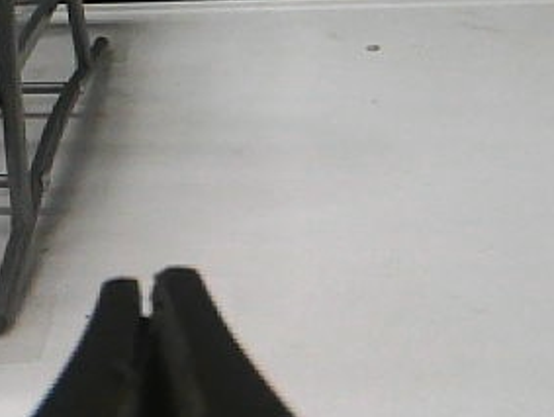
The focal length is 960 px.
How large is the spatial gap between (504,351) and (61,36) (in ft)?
1.183

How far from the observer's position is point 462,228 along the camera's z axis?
0.462 metres

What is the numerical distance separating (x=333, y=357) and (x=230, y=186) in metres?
0.128

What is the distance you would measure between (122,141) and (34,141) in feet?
0.159

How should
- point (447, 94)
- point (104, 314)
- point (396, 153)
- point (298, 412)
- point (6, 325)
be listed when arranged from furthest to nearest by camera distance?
point (447, 94)
point (396, 153)
point (6, 325)
point (298, 412)
point (104, 314)

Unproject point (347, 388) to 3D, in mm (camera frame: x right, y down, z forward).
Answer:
(25, 66, 376)

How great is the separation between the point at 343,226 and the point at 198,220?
68 millimetres

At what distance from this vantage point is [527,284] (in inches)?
16.87

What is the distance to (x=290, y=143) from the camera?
0.524 meters

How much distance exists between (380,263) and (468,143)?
0.380 feet

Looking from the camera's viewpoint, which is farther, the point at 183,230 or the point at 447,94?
the point at 447,94

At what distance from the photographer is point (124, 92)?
574 millimetres

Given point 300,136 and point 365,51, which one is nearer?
point 300,136

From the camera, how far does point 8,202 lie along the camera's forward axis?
18.65 inches

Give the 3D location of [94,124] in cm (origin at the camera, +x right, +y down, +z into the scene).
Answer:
(-10.3, -4.7, 54.2)

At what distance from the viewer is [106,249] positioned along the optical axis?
445mm

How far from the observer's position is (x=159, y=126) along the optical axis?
54.0cm

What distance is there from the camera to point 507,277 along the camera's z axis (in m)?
0.432

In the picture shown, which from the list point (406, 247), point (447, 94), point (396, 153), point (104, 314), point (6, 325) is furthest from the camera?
point (447, 94)

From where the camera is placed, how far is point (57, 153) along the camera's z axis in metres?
0.515

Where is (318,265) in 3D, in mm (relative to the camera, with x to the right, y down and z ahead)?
(17, 24, 437)

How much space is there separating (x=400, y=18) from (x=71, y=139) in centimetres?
25.4

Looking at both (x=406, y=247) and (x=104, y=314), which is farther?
(x=406, y=247)
